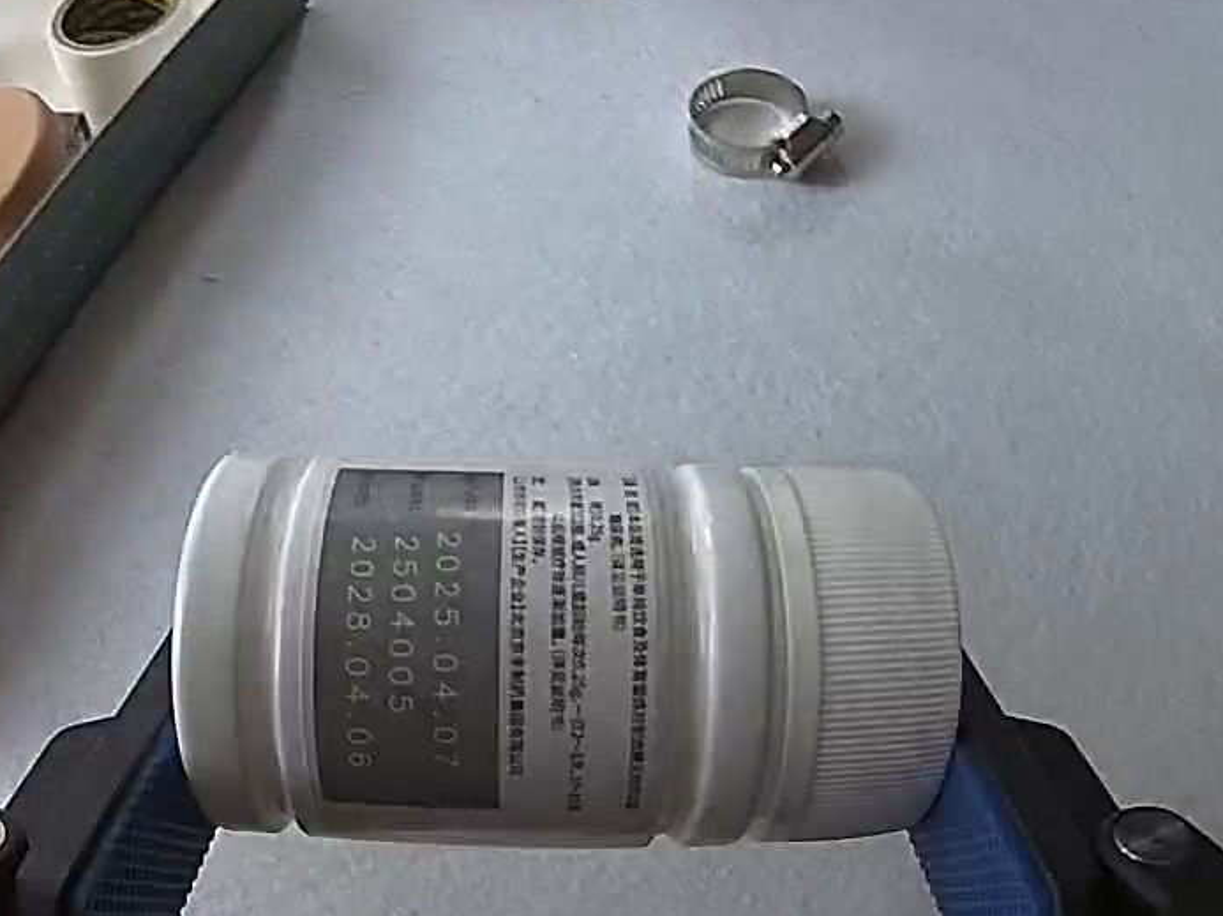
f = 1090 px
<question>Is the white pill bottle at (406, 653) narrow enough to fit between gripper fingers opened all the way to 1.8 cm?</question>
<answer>no</answer>
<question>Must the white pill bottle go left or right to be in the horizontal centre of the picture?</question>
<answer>right</answer>
